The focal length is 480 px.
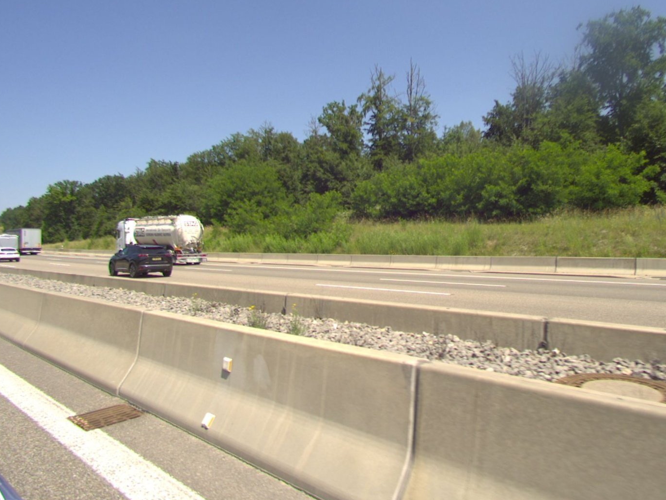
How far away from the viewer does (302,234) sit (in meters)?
44.5

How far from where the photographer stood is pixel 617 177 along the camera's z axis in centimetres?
3353

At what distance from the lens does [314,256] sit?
40635 mm

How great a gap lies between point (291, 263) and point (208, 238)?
20.8ft

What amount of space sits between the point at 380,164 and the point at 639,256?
54.5 m

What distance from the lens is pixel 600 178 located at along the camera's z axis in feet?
114

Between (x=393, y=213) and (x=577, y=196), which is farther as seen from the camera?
(x=393, y=213)

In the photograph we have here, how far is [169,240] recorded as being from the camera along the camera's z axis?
38.2m

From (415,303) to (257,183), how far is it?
62.0 meters

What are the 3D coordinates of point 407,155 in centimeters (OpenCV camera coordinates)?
(1146, -1404, 7334)

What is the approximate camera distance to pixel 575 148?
38.2 m

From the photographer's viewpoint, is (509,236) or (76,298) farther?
(509,236)

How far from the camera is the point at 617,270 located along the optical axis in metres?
20.6

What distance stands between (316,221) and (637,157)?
26.1 m

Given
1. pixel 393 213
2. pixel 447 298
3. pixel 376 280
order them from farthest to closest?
pixel 393 213
pixel 376 280
pixel 447 298

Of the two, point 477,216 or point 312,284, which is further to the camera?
point 477,216

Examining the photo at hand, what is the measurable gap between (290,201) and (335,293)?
59.2 meters

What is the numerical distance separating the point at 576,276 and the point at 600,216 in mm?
15721

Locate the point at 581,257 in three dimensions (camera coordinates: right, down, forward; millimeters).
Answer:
(13474, 417, 25131)

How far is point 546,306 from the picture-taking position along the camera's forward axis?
36.8ft

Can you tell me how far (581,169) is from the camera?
3719 cm

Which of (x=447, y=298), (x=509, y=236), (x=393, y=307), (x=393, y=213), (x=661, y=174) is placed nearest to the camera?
(x=393, y=307)

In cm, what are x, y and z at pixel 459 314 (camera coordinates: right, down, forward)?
(269, 132, 1007)
